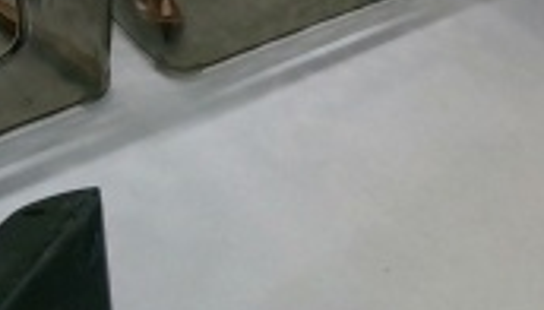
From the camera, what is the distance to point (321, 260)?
0.215 m

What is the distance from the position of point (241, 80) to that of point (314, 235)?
77mm

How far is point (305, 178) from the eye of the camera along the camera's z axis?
0.785 feet

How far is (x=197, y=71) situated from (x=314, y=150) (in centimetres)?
5.7

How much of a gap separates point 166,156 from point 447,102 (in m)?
0.123

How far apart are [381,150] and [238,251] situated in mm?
75

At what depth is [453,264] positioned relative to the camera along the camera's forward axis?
224mm

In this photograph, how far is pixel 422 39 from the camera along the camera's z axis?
31.5cm

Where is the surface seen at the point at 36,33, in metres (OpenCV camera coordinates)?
(-0.070, -0.036, 0.209)

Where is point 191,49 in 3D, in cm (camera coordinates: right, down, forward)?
(-2.9, -3.9, 25.7)

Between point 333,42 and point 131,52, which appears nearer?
point 131,52

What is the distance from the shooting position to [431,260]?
22.3 centimetres

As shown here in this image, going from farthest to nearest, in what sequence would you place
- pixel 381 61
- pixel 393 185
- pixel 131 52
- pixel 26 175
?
1. pixel 381 61
2. pixel 131 52
3. pixel 393 185
4. pixel 26 175

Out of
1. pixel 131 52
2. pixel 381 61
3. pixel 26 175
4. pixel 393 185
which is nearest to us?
pixel 26 175

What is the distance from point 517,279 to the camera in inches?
8.81

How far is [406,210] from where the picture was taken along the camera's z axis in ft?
0.779

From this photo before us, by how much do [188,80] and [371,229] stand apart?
0.300ft

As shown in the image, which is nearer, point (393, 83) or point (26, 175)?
point (26, 175)

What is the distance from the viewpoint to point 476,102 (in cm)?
28.9

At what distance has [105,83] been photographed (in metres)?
0.245

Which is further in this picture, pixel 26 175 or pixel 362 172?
pixel 362 172

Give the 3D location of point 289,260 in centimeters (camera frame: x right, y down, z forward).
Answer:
(0.6, 3.3, 21.3)

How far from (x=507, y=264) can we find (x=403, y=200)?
41 millimetres
